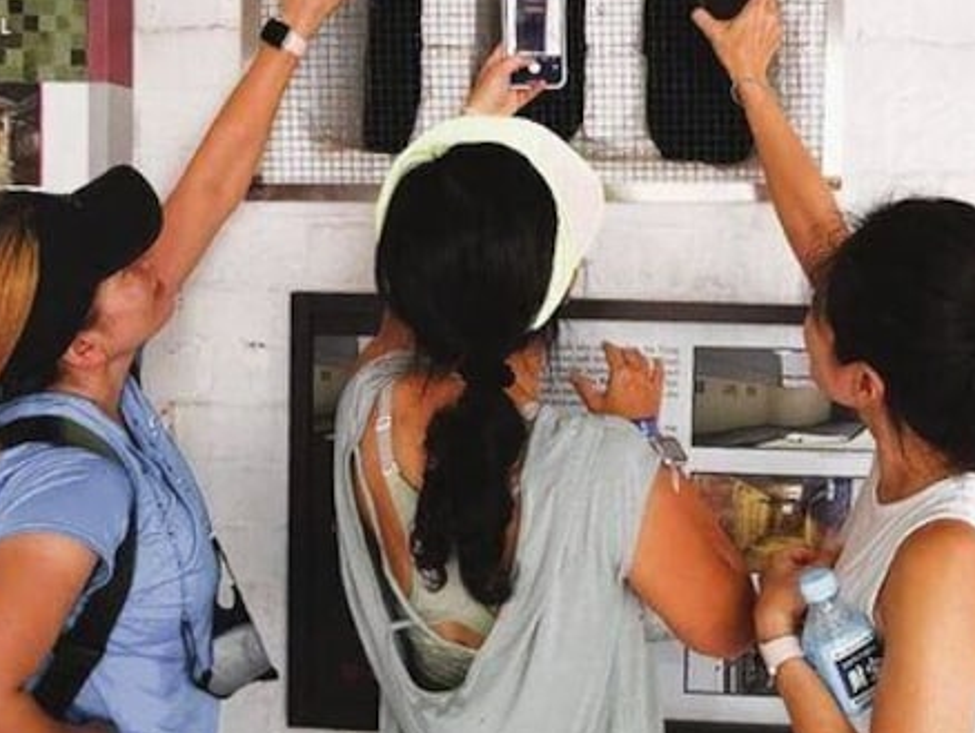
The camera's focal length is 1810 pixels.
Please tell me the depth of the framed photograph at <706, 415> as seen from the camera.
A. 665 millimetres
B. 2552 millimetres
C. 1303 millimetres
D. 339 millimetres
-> B.
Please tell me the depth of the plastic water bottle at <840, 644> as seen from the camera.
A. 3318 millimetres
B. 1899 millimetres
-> B.
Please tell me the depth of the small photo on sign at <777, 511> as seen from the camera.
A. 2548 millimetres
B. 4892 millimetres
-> A.
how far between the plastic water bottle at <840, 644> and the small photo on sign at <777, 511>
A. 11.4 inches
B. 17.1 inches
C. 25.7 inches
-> C.
